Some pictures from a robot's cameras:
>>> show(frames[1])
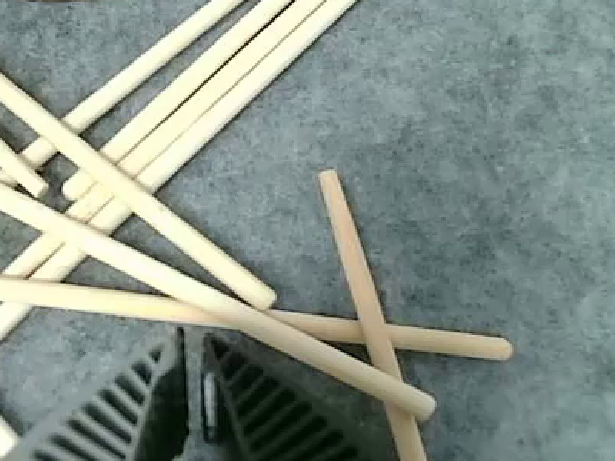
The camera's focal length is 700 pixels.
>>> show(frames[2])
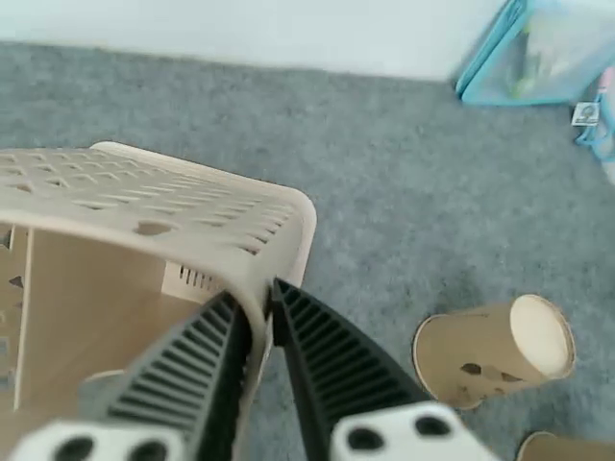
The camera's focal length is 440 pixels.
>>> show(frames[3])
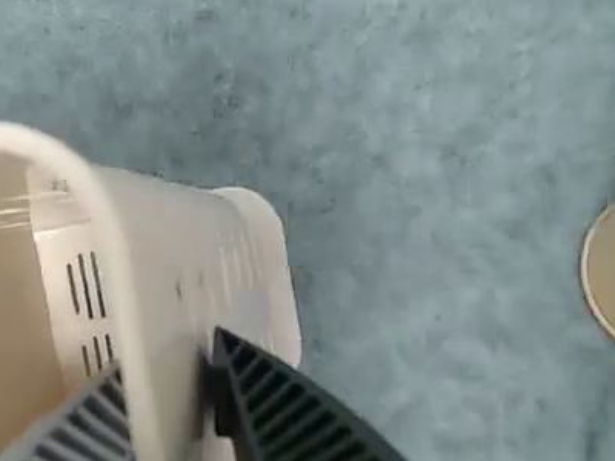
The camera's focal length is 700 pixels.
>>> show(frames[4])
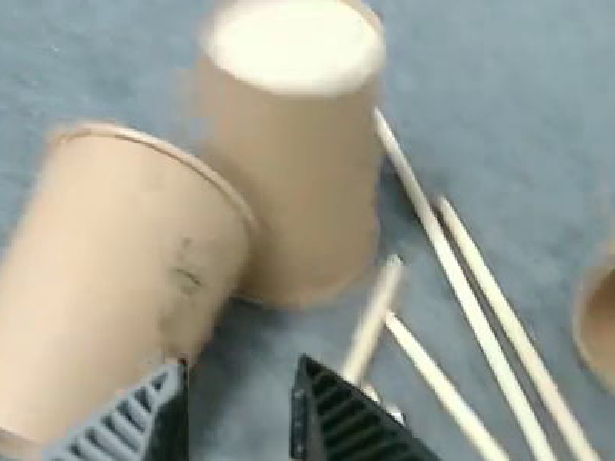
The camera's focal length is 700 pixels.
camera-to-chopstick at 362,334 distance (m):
0.224
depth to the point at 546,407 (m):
0.223
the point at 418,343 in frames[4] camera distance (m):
0.226
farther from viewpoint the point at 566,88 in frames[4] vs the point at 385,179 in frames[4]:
point at 566,88 in frames[4]
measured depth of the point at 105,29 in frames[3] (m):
0.285
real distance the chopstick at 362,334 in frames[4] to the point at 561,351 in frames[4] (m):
0.068
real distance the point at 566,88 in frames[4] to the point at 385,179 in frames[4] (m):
0.107
